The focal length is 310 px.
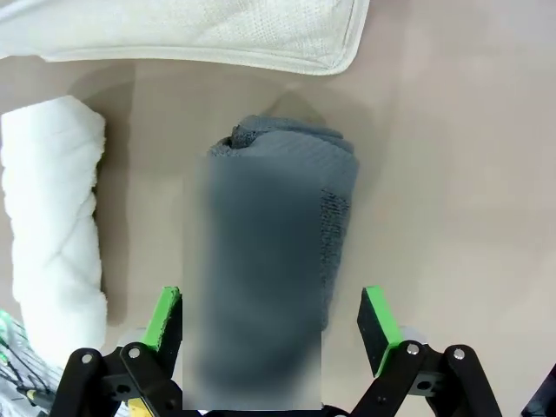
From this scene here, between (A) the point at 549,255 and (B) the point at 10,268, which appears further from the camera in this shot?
(B) the point at 10,268

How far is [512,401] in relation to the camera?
0.23m

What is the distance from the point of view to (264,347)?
99mm

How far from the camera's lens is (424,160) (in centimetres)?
19.2

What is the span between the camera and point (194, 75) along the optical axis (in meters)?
0.20

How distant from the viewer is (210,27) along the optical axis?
0.13m

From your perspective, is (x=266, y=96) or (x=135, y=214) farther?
(x=135, y=214)

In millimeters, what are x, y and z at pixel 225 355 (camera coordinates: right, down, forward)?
(-18, 47, 97)

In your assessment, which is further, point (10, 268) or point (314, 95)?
point (10, 268)

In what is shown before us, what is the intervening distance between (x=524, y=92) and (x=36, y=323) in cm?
40.4

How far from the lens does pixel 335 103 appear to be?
19.2 cm

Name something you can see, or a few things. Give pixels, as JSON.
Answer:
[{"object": "dark grey rolled terry towel", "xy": [279, 217]}]

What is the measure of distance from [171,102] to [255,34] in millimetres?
103

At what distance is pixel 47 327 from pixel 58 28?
20.5 centimetres

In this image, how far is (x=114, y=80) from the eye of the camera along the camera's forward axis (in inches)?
8.15

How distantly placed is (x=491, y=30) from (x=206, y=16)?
193 mm

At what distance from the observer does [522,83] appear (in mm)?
166

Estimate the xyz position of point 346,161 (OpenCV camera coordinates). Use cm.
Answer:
(3.3, -2.6, 15.3)
